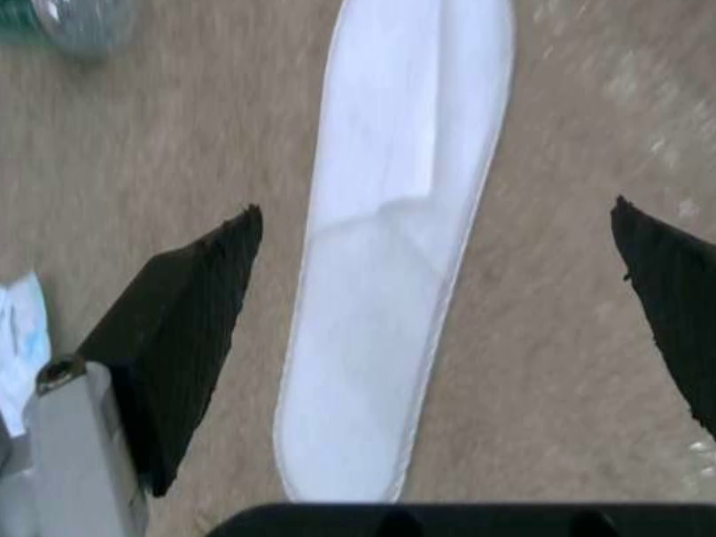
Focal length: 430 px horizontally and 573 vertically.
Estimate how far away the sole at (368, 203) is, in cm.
26.2
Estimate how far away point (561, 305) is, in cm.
24.0
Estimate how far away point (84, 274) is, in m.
0.302
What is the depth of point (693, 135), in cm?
23.1
